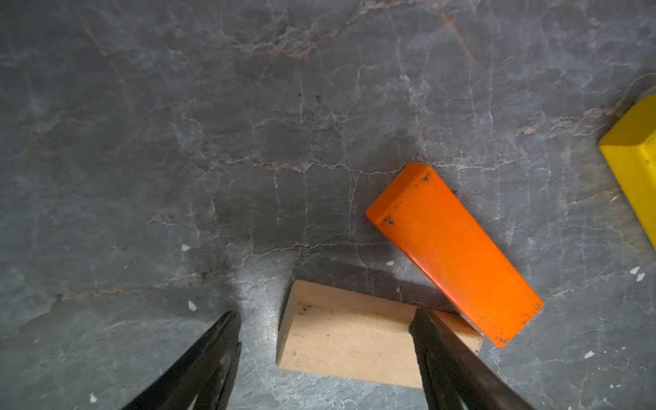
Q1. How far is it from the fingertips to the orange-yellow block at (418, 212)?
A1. 57 mm

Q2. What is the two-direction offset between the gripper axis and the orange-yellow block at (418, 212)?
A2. 33 mm right, 45 mm up

